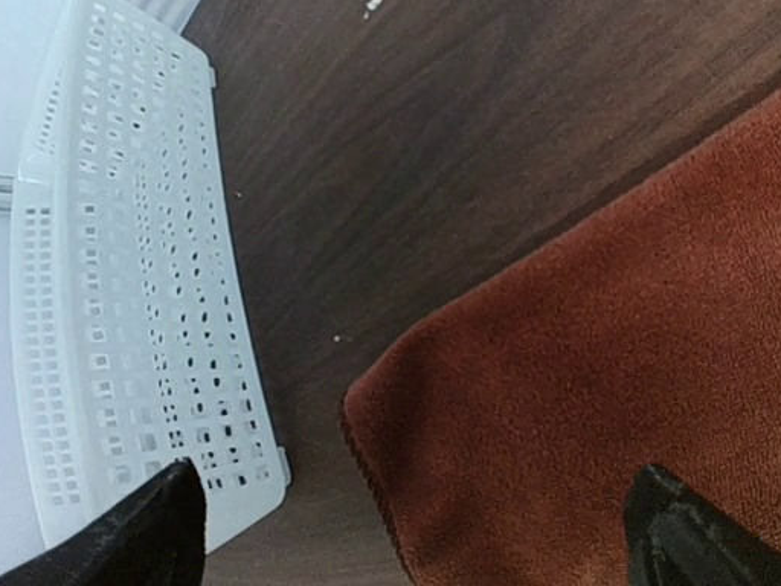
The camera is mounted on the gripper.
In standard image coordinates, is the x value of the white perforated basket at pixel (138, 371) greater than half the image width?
no
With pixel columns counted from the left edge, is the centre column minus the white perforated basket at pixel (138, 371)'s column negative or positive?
positive
